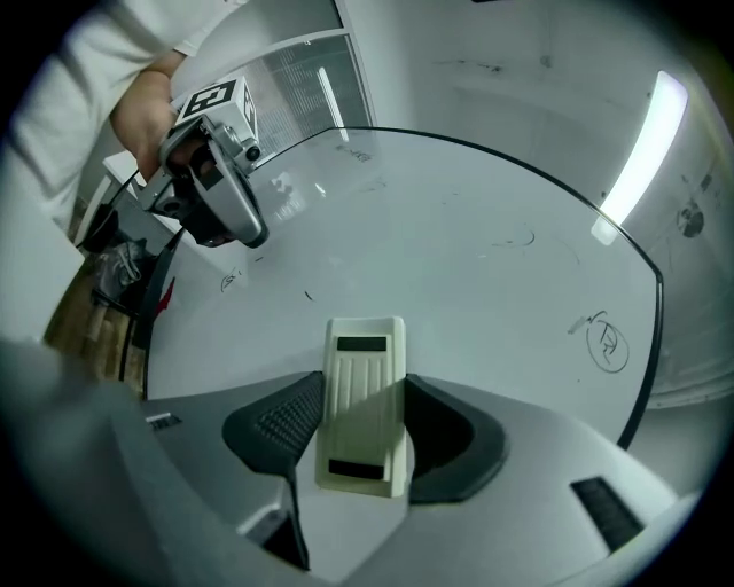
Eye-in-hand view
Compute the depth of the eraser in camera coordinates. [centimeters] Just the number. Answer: 10.2
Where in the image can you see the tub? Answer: No tub in this image.
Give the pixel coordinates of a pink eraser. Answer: No pink eraser visible.
